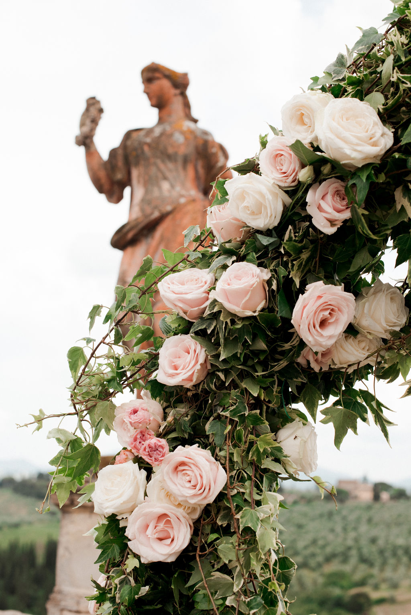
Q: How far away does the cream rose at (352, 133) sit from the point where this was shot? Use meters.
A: 0.87 meters.
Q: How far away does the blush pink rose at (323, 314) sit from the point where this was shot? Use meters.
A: 0.90 meters.
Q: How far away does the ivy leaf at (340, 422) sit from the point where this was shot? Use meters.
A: 0.94 meters.
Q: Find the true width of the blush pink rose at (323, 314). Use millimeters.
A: 83 millimeters.
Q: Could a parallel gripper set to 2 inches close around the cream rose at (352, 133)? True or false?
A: False.
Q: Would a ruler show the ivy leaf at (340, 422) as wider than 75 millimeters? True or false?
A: False.
